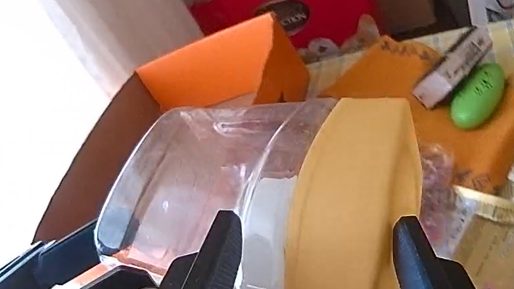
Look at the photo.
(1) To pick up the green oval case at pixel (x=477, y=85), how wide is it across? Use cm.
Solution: 4 cm
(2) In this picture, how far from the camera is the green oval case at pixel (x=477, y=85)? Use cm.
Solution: 32 cm
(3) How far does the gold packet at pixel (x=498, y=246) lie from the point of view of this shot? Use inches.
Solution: 10 in
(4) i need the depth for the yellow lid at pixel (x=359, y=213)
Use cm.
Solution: 12 cm
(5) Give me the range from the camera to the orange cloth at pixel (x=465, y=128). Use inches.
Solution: 12 in
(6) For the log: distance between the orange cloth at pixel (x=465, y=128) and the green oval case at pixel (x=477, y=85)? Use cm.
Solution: 4 cm
